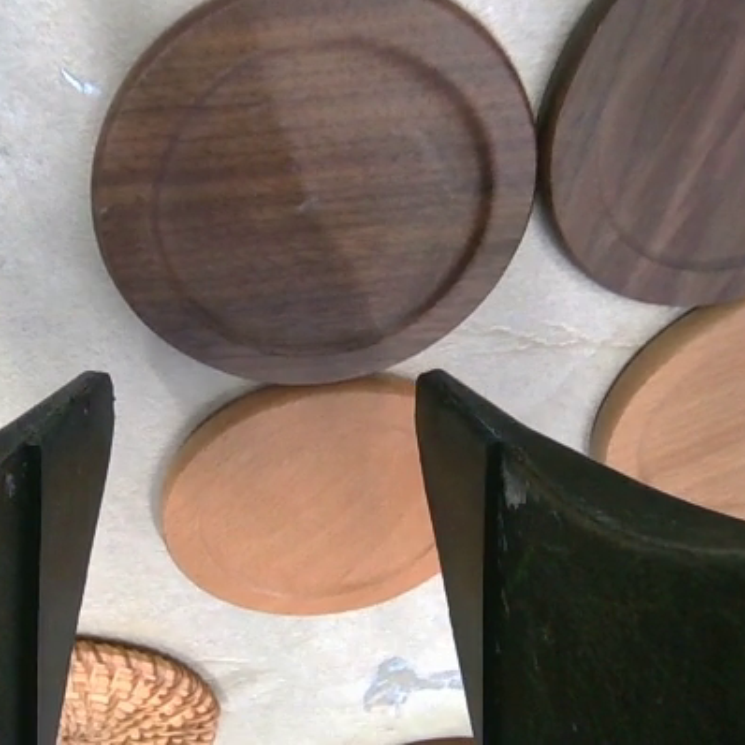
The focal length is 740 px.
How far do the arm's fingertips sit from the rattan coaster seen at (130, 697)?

151 millimetres

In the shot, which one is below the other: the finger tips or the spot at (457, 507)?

the spot at (457, 507)

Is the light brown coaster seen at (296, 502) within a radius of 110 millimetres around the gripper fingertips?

yes

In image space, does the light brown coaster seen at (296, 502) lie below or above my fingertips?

below

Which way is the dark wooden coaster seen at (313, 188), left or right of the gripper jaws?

right

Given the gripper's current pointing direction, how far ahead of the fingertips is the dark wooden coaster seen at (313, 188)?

28 millimetres

